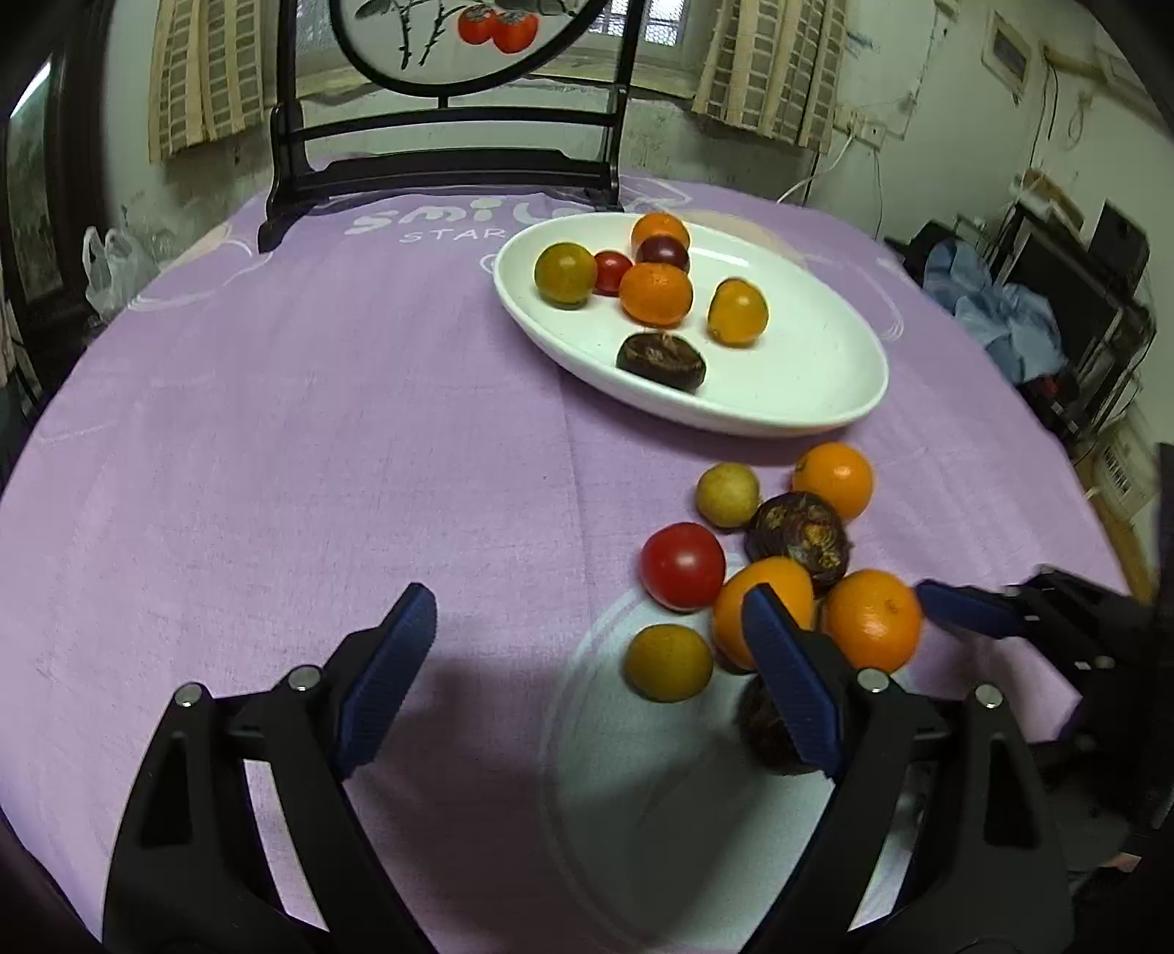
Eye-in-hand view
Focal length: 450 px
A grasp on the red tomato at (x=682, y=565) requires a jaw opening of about 3 centimetres.
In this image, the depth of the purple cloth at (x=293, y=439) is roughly 17 centimetres.
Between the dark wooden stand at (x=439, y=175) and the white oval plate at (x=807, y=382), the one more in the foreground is the white oval plate.
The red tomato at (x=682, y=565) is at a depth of 14 centimetres.
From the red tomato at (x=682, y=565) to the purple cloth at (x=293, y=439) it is 17 centimetres.
